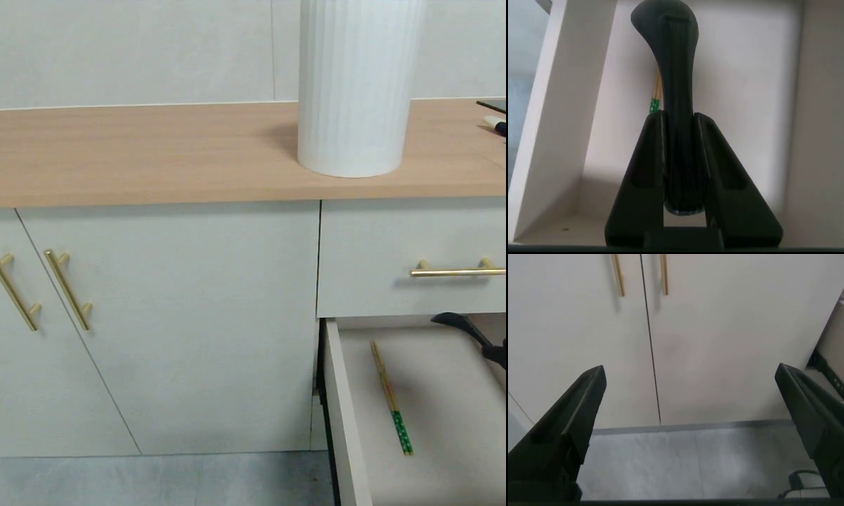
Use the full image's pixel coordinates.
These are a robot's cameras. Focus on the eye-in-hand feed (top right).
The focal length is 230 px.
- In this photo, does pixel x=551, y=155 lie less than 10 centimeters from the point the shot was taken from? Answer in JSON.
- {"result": false}
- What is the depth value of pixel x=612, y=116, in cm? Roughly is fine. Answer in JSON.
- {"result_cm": 40}
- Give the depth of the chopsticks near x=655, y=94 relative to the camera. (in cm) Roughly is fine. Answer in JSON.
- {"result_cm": 39}
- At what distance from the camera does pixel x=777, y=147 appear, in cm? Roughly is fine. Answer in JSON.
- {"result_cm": 38}
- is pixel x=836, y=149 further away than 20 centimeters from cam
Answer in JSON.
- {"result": true}
